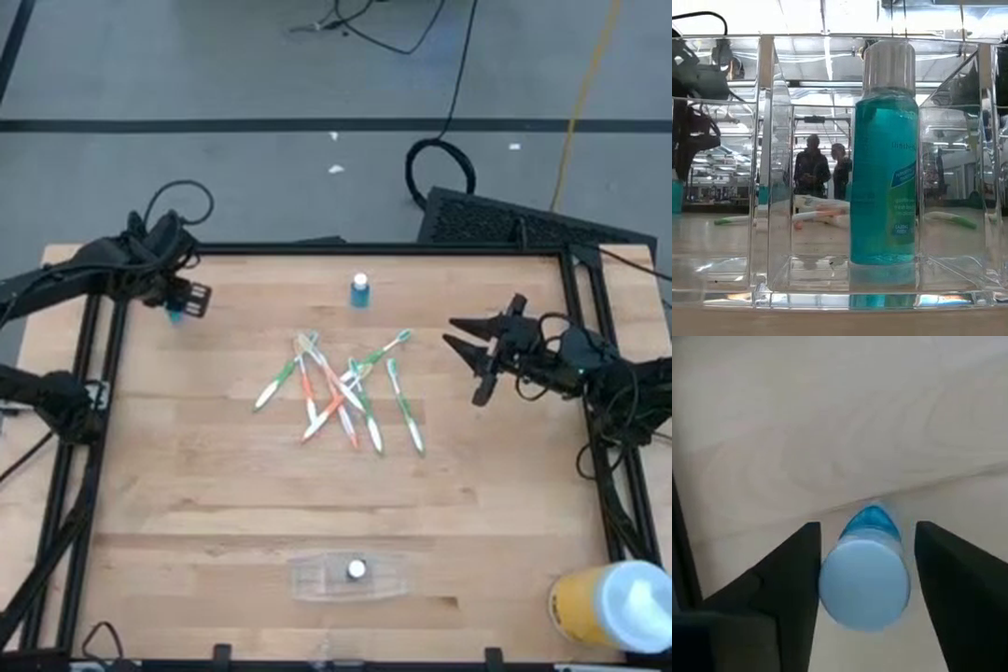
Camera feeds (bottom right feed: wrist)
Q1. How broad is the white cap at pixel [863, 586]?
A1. About 2.2 cm, judging by the image.

